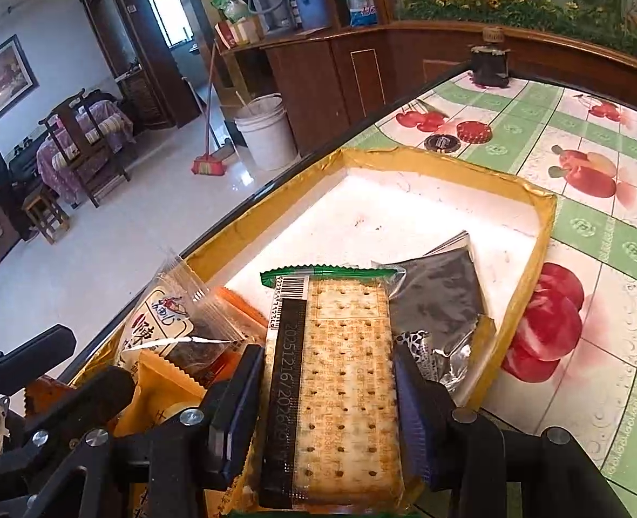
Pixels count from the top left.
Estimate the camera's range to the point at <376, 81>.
1244mm, roughly.
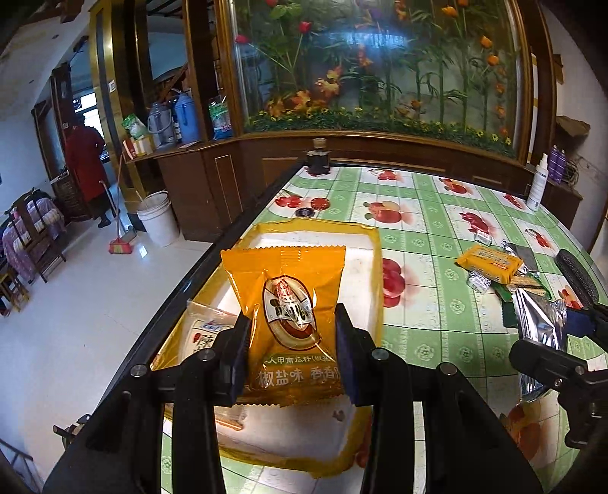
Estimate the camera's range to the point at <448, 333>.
210mm, roughly.
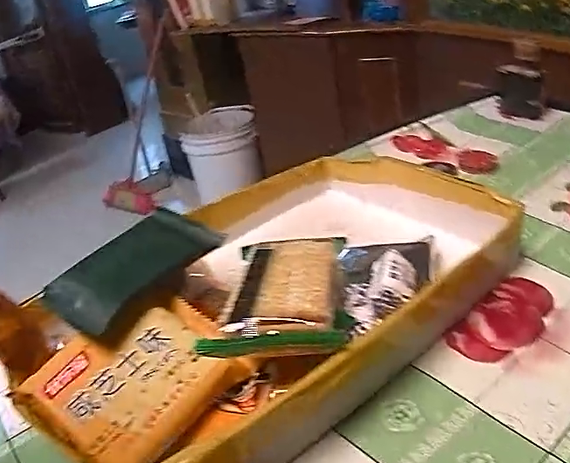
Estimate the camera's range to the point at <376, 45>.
1473mm, roughly.
